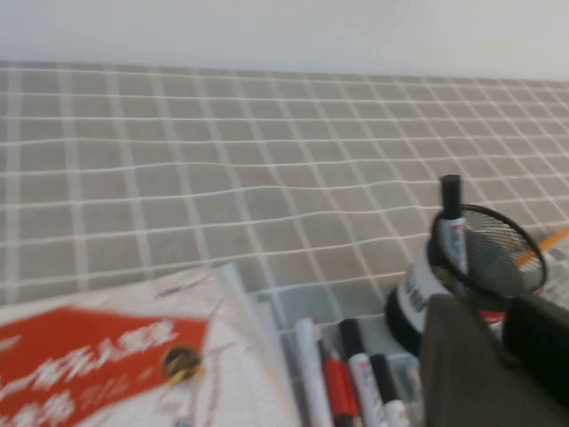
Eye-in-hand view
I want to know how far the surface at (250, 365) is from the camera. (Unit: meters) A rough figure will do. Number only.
0.37
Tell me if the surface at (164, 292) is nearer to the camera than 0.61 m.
Yes.
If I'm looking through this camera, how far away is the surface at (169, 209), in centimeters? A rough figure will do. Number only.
50
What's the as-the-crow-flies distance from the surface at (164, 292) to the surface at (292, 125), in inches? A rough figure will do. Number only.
12
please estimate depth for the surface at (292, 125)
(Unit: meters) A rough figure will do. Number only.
0.64
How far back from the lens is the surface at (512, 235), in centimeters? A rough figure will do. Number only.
41
